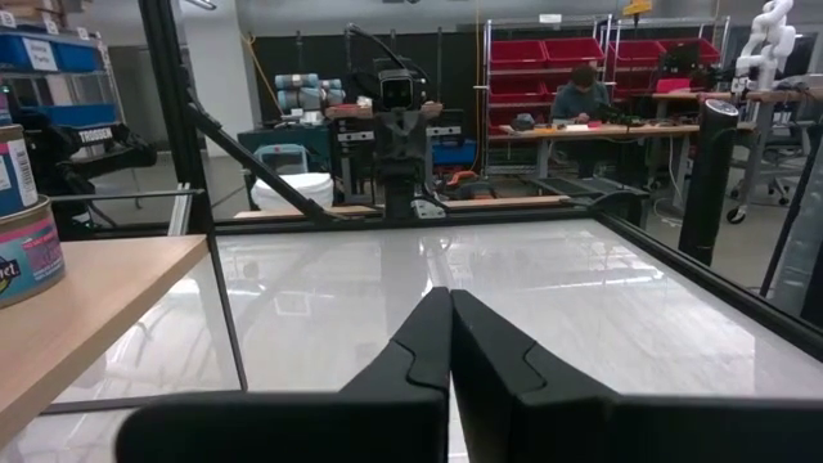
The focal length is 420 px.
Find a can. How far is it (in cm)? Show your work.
Pixel: (32, 268)
Opposite edges: (32, 207), (32, 296)
Size in pixels = 296 − 207 = 89 px
True size ≈ 4.6 cm
Depth = focal length × true size / size in pixels = 420 × 4.6 / 89 = 21.7 cm
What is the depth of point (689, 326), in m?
0.428
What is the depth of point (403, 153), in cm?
70.8
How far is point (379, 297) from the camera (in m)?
0.514
